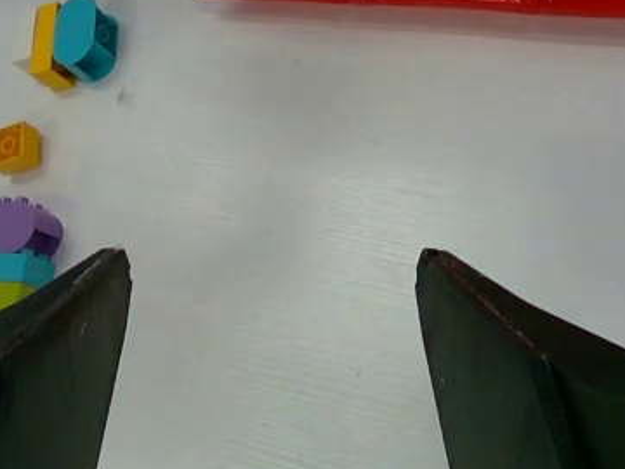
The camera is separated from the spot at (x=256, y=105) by 0.468 meters.
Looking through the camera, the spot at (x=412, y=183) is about 0.417 meters away.
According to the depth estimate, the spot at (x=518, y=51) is 0.418 meters from the camera.
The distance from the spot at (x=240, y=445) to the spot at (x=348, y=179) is 0.170 meters.
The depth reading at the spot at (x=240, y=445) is 0.407 meters.
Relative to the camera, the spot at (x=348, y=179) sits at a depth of 0.430 meters.
